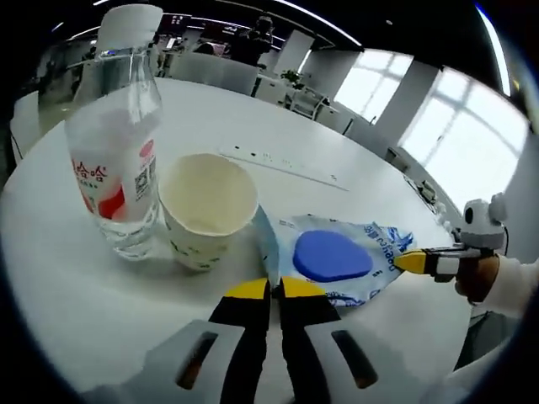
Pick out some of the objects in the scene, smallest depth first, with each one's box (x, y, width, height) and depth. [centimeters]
1. white paper cup: [158, 154, 100, 117]; 14.1 cm
2. blue oval object: [293, 231, 80, 52]; 17.8 cm
3. green potted plant: [280, 70, 25, 19]; 287.4 cm

